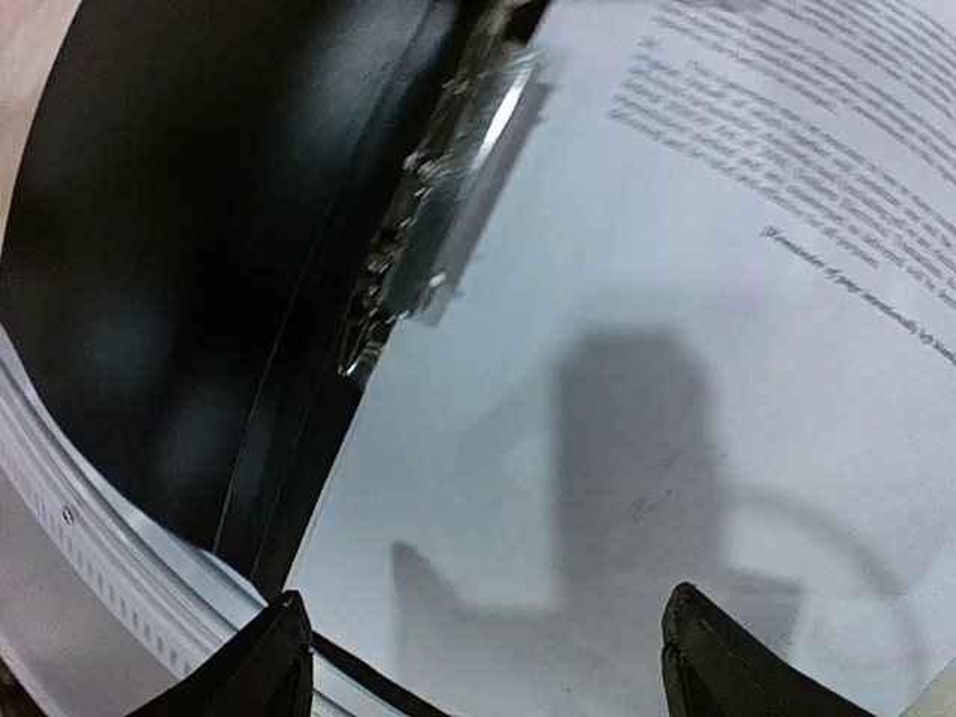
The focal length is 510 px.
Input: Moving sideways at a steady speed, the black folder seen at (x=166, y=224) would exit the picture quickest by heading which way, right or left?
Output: left
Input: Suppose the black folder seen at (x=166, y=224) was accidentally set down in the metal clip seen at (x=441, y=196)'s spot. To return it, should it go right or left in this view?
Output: left
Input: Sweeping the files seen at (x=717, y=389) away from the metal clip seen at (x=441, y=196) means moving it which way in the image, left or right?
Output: right
